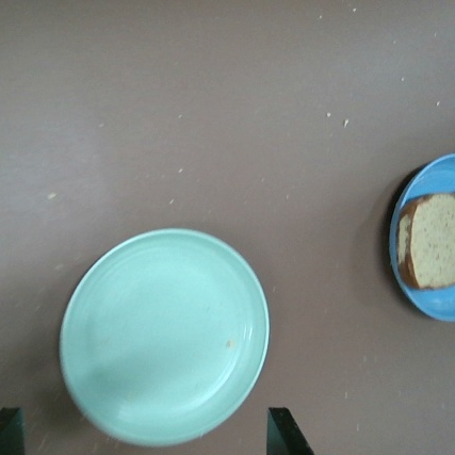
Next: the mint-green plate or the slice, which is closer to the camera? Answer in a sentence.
In this photo, of the mint-green plate and the slice, the one closer to the camera is the mint-green plate.
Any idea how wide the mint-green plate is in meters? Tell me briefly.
The mint-green plate has a width of 0.200 m.
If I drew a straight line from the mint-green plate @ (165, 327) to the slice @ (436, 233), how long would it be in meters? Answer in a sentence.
The distance from the mint-green plate @ (165, 327) to the slice @ (436, 233) is 0.319 m.
